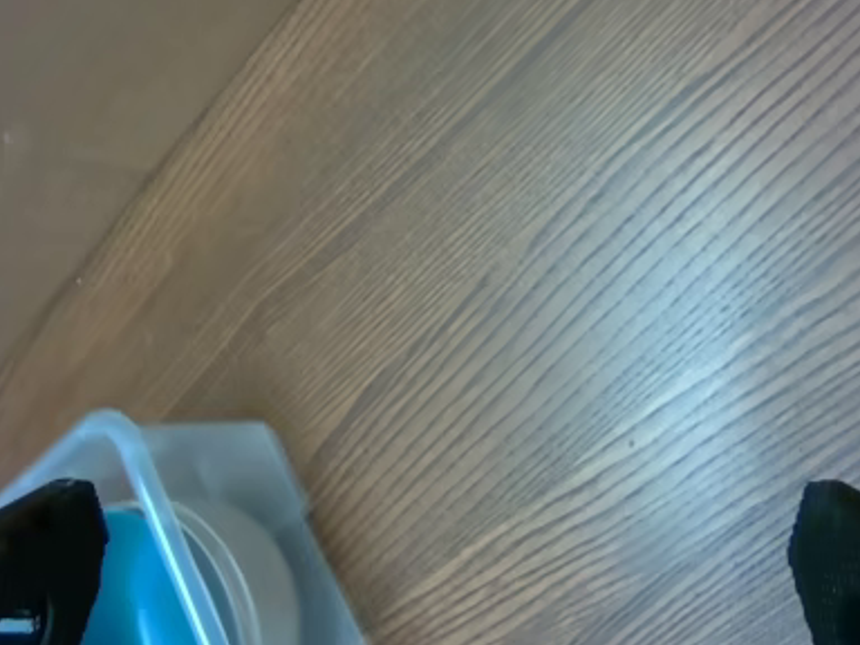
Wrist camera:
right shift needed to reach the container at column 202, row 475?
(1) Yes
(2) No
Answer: 2
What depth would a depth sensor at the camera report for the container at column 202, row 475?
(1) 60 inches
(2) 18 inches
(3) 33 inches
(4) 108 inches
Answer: 2
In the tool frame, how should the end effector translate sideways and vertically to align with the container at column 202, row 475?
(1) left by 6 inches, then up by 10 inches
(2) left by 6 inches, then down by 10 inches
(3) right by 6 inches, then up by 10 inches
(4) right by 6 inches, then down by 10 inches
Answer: 2
